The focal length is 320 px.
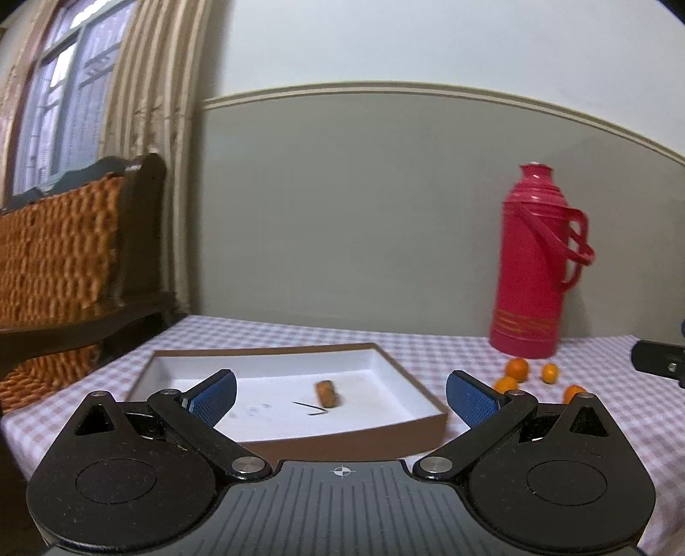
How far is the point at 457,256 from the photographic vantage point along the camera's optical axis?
664mm

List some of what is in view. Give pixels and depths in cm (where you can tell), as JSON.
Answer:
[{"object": "window", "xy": [56, 107]}, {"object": "tray", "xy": [275, 424], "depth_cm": 33.5}, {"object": "red thermos", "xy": [533, 265], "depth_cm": 50.2}]

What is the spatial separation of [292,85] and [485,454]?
802 mm

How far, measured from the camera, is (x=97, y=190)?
1.890 feet

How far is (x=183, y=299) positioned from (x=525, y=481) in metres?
0.805

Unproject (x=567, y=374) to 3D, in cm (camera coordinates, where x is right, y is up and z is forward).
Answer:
(39.5, -13.9, 44.7)

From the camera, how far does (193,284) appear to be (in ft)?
2.526

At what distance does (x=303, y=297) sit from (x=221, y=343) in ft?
0.758

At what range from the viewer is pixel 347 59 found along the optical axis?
627mm

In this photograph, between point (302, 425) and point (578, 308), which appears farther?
point (578, 308)

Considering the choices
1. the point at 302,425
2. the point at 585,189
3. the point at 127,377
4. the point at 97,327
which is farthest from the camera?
the point at 585,189

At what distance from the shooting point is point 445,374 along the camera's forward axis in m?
0.478

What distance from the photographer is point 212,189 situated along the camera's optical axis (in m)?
0.716

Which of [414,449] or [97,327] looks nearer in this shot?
[414,449]

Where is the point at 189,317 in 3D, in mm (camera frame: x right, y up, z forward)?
(-369, -54, 708)

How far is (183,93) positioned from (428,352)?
0.837 metres

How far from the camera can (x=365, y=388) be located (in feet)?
1.424

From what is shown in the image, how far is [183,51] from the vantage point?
60.0cm
